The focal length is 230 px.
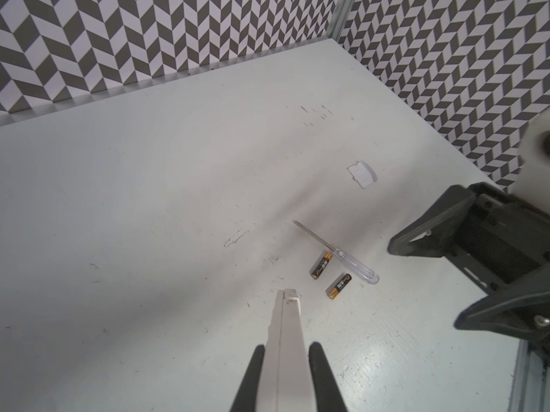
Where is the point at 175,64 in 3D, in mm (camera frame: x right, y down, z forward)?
(-183, -244, 454)

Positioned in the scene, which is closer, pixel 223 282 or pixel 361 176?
pixel 223 282

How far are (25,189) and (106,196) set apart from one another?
0.259 feet

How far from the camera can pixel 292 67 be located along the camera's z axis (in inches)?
22.29

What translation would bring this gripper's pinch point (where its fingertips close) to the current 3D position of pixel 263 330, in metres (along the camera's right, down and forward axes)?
(-0.014, 0.078, 0.169)

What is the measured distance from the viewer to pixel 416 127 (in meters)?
0.586

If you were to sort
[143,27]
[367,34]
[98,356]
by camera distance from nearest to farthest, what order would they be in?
1. [98,356]
2. [143,27]
3. [367,34]

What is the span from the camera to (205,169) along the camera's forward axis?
0.355m

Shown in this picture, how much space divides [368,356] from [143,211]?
330 mm

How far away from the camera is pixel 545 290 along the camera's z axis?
5.10 inches

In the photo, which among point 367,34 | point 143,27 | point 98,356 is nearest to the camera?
point 98,356

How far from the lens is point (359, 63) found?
67.1 centimetres

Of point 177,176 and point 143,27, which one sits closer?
point 177,176

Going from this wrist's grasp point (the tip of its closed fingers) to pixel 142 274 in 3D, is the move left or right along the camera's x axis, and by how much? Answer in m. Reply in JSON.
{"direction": "left", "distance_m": 0.150}

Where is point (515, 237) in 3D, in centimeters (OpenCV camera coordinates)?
(17.5, 2.1, 16.4)

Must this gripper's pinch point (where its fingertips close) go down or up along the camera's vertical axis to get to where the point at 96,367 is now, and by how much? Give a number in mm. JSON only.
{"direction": "down", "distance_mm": 83}

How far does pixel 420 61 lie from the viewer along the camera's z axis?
64.0cm

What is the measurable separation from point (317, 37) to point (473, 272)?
0.730 meters

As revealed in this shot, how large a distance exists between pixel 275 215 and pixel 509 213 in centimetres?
24.7

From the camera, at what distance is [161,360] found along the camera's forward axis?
8.69 inches

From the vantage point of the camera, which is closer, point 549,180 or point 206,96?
point 549,180

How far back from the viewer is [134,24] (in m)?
0.373

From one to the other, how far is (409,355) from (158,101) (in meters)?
0.515

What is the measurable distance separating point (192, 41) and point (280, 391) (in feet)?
1.754

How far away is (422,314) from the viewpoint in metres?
0.326

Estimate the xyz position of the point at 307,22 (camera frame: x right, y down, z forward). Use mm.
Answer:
(87, -446, 642)

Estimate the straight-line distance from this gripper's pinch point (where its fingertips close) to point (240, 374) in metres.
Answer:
0.182
